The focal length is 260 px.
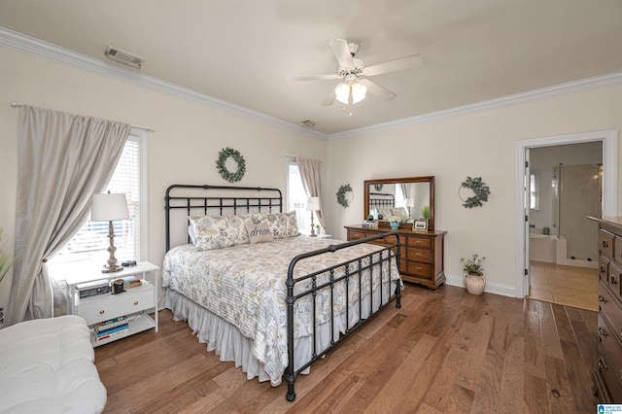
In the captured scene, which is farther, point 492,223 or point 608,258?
point 492,223

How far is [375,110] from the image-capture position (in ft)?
13.9

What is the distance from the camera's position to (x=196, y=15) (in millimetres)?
2082

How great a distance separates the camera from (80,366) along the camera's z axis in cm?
135

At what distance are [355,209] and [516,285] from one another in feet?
9.28

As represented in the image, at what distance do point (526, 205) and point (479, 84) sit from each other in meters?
1.84

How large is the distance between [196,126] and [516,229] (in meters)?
4.67

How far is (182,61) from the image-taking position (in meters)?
2.75

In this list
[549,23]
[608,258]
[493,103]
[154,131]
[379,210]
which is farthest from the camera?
[379,210]

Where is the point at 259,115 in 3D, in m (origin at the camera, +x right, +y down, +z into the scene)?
(-0.85, -1.51, 4.34)

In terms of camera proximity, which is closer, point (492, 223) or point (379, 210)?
point (492, 223)

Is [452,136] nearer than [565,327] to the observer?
No

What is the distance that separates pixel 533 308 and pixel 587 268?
2.98 metres

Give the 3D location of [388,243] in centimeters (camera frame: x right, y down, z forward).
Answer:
(130, 61, 444)

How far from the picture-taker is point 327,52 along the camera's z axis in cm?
257

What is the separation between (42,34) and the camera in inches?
91.1

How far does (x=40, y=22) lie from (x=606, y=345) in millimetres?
4694

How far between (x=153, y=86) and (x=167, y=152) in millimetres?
773

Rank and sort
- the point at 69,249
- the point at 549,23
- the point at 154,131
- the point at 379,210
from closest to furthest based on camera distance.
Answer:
1. the point at 549,23
2. the point at 69,249
3. the point at 154,131
4. the point at 379,210

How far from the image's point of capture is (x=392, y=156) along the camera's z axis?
4.89m

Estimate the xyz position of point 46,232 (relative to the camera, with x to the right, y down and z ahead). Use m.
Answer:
(-2.44, 0.24, 2.44)

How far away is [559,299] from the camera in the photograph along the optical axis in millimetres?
3611

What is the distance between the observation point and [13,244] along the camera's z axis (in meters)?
2.37
